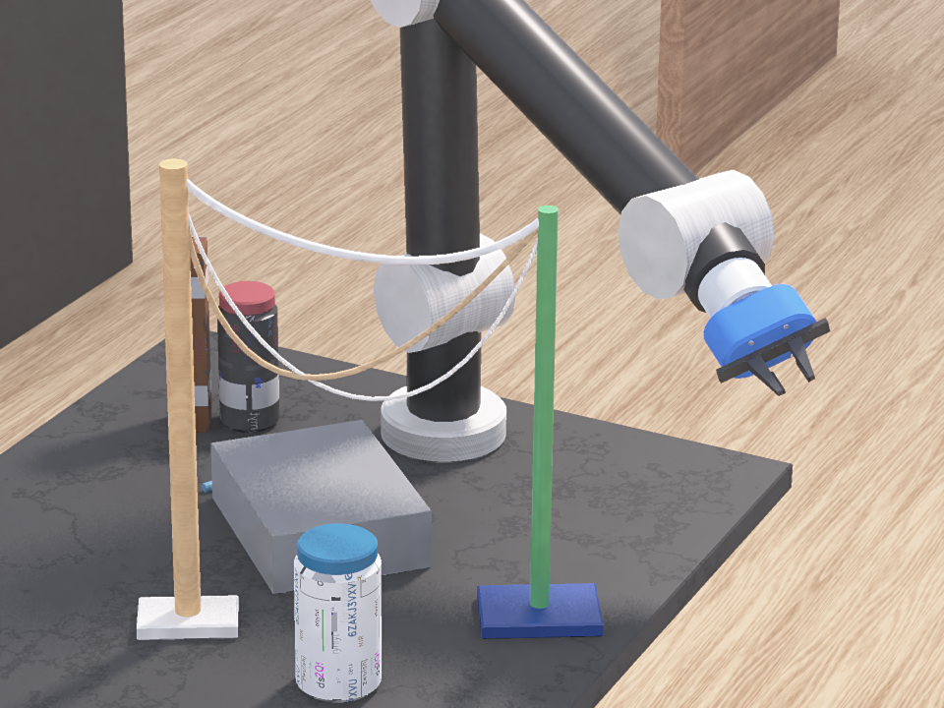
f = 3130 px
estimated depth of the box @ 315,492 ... 2.97 m
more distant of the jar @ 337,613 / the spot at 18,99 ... the spot at 18,99
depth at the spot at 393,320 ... 3.13 m
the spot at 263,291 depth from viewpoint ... 3.17 m
